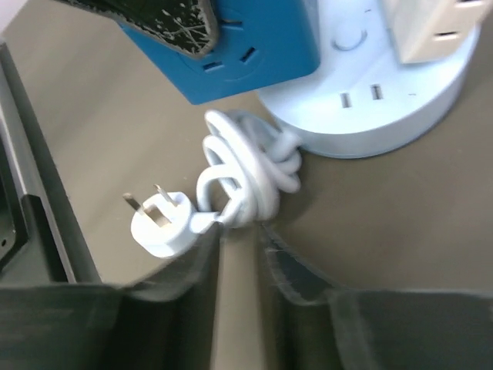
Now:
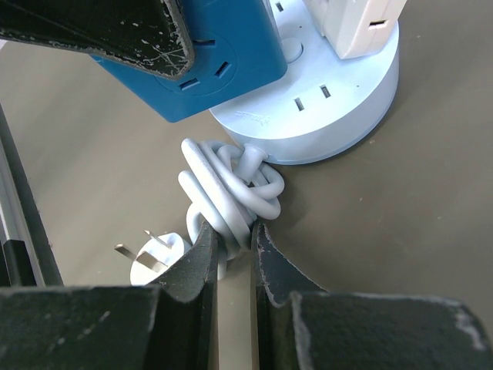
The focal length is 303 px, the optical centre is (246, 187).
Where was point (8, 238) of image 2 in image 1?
[24, 192]
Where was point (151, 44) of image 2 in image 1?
moved
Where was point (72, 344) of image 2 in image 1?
on the gripper
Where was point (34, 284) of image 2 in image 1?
[51, 237]
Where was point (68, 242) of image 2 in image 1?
[85, 193]
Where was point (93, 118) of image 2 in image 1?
[112, 75]
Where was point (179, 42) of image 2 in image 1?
moved
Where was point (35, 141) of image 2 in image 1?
[52, 100]
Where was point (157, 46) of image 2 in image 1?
moved
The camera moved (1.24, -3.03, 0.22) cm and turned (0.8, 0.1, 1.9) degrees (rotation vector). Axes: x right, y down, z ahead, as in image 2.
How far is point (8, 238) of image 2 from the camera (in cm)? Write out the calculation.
In image 1: (24, 192)
Lens distortion: small
With the camera's turn undone = (24, 192) rotated by (-0.8, -0.1, -1.9) degrees = (23, 204)
Shift in y = 204 − 238 = -34 px
Pixels from centre = 204 − 187 = 17 px
Depth = (focal length × move down − pixels from centre × move ahead) ÷ shift = (303 × (-3.03) − 17 × 0.22) ÷ (-34) = (-918.09 − 3.74) ÷ (-34) = -921.83 ÷ (-34) = 27.1 cm
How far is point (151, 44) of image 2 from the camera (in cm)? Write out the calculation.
In image 1: it moved, so can't triangulate
Depth by eye ≈ 8.8 cm
